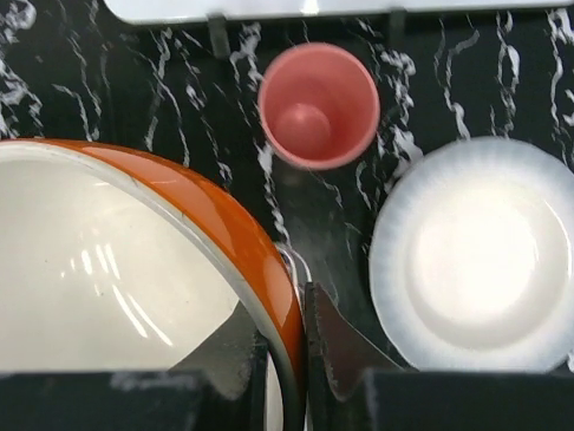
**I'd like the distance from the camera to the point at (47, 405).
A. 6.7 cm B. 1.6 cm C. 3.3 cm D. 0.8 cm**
C. 3.3 cm

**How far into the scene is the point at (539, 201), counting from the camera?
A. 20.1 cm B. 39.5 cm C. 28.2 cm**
B. 39.5 cm

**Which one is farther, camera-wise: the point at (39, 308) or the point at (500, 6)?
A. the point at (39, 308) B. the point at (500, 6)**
B. the point at (500, 6)

